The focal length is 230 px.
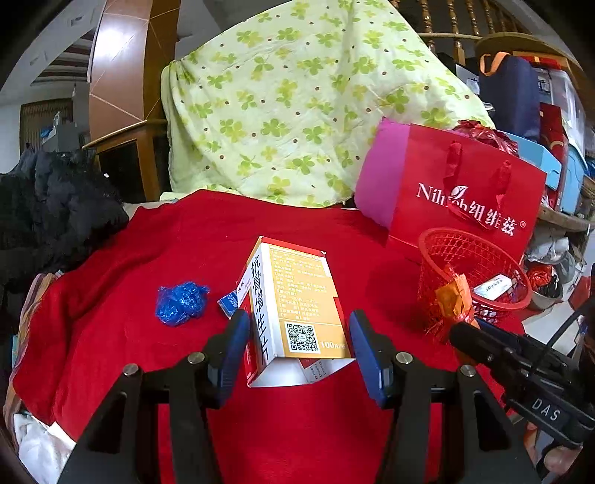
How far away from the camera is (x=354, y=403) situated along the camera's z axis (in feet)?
0.813

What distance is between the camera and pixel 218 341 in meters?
0.090

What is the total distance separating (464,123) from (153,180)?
4.019ft

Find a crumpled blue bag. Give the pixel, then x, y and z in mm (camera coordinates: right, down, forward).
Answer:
(180, 303), at (-199, 81, 348)

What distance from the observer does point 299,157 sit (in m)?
0.975

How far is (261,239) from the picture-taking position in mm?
139

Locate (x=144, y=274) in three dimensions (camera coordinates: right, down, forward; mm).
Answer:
(-388, 48, 487)

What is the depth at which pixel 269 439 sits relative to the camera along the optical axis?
20.7 cm

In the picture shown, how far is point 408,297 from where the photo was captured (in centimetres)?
41.4

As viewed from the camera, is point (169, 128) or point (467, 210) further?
point (169, 128)

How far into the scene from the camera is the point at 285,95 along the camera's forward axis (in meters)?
0.879

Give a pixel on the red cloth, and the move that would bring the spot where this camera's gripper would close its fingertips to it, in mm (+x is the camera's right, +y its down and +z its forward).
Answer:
(208, 242), offset (-252, -70, 485)

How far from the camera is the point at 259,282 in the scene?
0.123 meters

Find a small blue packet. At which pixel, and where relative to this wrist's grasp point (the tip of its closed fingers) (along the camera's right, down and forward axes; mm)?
(227, 300), offset (-120, 43, 247)

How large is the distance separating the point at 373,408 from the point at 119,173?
4.119 feet

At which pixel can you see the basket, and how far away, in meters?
(432, 282), 0.301 meters

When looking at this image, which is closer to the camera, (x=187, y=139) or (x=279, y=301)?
(x=279, y=301)

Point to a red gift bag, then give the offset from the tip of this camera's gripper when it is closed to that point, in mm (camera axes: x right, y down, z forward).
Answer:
[464,186], offset (359, -182, 246)

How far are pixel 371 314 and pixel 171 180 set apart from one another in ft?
3.653

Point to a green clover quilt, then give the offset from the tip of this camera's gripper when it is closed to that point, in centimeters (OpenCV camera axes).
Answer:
(298,104), offset (0.4, -74.1, 77.2)

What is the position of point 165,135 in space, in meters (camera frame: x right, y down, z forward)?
(-0.661, -0.604, 0.893)

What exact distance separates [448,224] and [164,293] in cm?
58.5

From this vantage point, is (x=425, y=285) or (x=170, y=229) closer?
(x=425, y=285)
